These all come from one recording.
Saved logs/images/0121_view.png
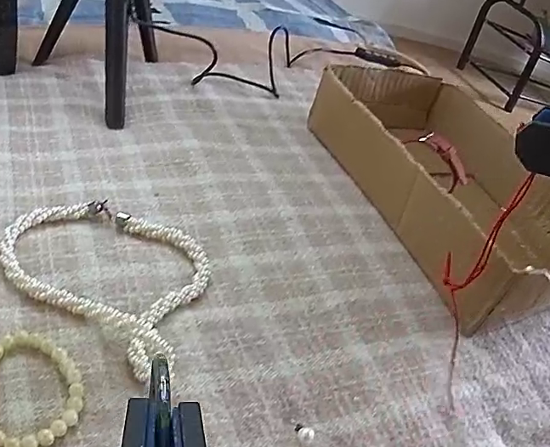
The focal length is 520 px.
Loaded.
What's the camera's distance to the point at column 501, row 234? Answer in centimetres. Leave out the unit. 43.6
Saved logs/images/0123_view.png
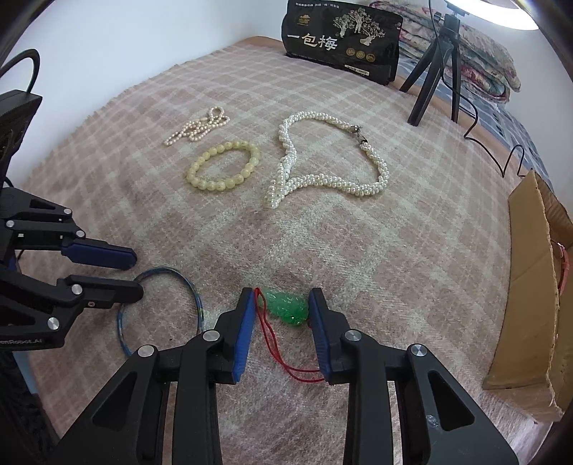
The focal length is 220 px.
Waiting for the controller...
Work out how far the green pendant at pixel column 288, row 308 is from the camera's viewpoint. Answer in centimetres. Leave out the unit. 11.6
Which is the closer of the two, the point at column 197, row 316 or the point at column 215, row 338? point at column 215, row 338
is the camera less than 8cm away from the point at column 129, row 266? no
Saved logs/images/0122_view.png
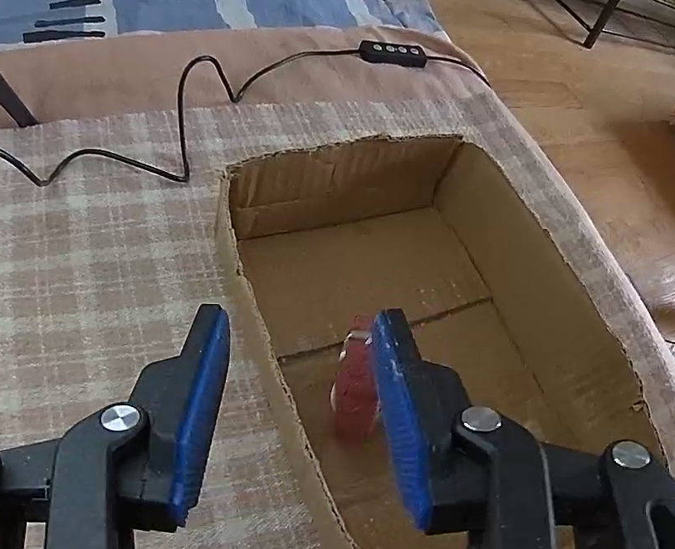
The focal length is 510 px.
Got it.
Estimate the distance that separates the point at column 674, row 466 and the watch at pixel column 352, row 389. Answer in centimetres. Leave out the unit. 25.3
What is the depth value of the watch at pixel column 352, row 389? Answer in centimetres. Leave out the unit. 22.9
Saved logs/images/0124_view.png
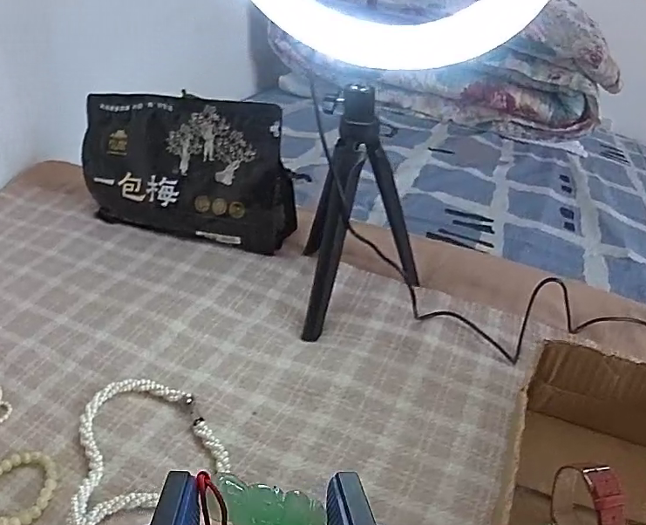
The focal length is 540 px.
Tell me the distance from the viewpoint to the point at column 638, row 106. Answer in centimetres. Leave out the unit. 131.7
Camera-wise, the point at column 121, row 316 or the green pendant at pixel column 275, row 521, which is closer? green pendant at pixel column 275, row 521
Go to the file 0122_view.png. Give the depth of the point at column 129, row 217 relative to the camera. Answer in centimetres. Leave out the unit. 28.7
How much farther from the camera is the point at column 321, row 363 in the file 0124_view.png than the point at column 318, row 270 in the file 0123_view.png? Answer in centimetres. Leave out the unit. 26.6
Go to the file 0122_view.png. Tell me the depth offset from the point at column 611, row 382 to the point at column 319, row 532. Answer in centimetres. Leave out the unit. -3.5
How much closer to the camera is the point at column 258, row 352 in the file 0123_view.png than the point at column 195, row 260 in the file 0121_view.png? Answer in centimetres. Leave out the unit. 20.0
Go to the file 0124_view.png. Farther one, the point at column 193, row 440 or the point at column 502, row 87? point at column 502, row 87
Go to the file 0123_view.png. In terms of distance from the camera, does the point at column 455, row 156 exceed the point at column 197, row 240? yes
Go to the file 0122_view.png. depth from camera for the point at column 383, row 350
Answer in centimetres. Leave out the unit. 10.8
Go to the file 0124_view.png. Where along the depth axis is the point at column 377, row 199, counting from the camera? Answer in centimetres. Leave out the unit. 71.2
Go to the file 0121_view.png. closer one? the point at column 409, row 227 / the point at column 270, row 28 point at column 409, row 227
